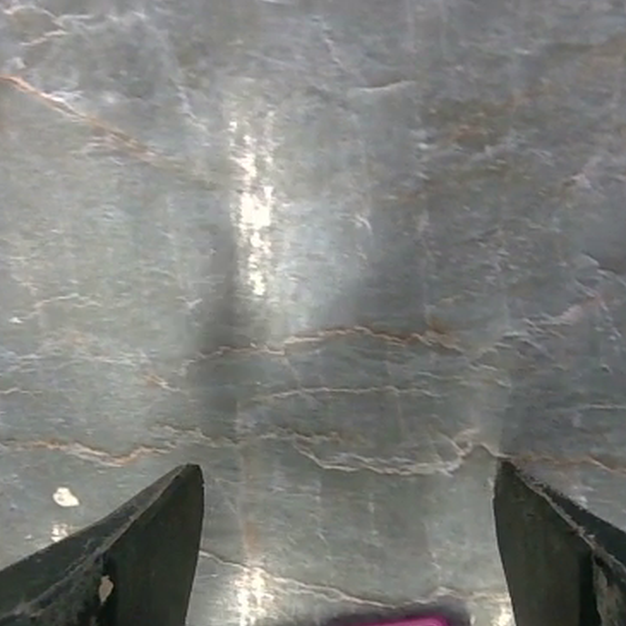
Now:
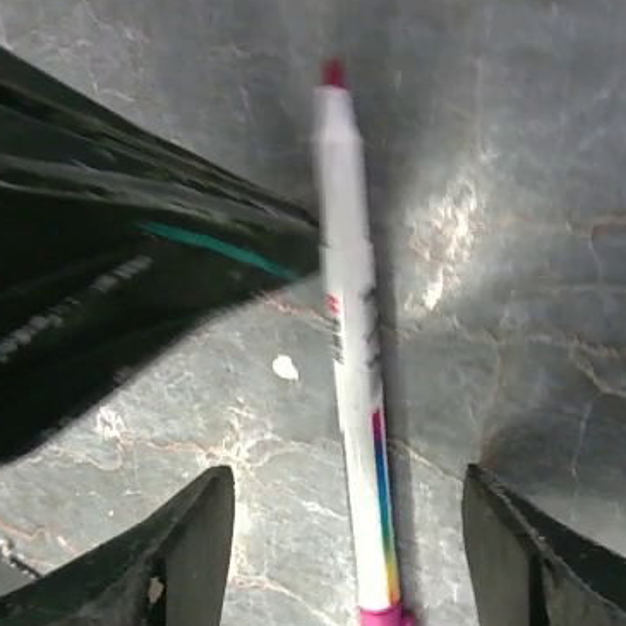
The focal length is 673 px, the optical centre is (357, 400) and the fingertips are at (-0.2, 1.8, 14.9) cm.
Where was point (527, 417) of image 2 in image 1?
[275, 500]
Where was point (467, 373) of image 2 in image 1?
[219, 473]
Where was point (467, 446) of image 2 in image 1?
[235, 533]
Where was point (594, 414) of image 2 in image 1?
[324, 487]
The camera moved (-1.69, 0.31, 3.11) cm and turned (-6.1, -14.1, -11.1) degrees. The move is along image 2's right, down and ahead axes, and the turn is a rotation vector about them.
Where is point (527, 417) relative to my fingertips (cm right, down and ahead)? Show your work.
Same point in image 1: (275, 500)
Lens distortion: small
Without the rotation = (275, 500) rotated by (6.1, 14.1, 11.1) degrees = (430, 426)
Disparity in x = 430 - 527 = -97 px
Pixels from centre = 430 - 357 = 73 px
Depth = (focal length * move right - pixels from centre * move ahead) / disparity = (673 * (-1.69) - 73 * 3.11) / (-97) = (-1137.37 - 227.03) / (-97) = -1364.4 / (-97) = 14.1 cm
Right of the camera = (x - centre x) * depth / focal length = (527 - 357) * 14.1 / 673 = 3.6 cm
Down from the camera = (y - centre y) * depth / focal length = (417 - 400) * 14.1 / 673 = 0.4 cm
From the fingertips = (right, down, depth) - fingertips = (3.6, 0.4, 14.1) - (-0.2, 1.8, 14.9) = (3.8, -1.4, -0.8) cm
If I closed now, would that point be between the fingertips? maybe
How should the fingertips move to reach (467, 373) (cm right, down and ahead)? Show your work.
Same point in image 1: (219, 473)
Lens distortion: small
Without the rotation = (219, 473) rotated by (6.1, 14.1, 11.1) degrees = (382, 389)
Disparity in x = 382 - 467 = -85 px
Pixels from centre = 382 - 357 = 25 px
Depth = (focal length * move right - pixels from centre * move ahead) / disparity = (673 * (-1.69) - 25 * 3.11) / (-85) = (-1137.37 - 77.75) / (-85) = -1215.12 / (-85) = 14.3 cm
Right of the camera = (x - centre x) * depth / focal length = (467 - 357) * 14.3 / 673 = 2.3 cm
Down from the camera = (y - centre y) * depth / focal length = (373 - 400) * 14.3 / 673 = -0.6 cm
From the fingertips = (right, down, depth) - fingertips = (2.3, -0.6, 14.3) - (-0.2, 1.8, 14.9) = (2.5, -2.4, -0.6) cm
If I closed now, would that point be between the fingertips? no
